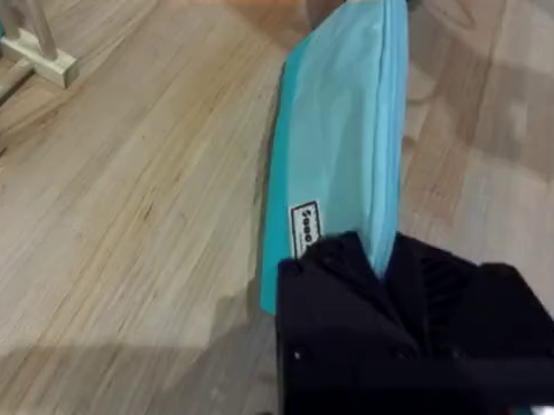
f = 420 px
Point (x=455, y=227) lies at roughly 31.2 centimeters from the camera.
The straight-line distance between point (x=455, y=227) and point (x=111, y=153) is 24.5 centimeters.
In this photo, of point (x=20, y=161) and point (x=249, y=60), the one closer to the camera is point (x=20, y=161).
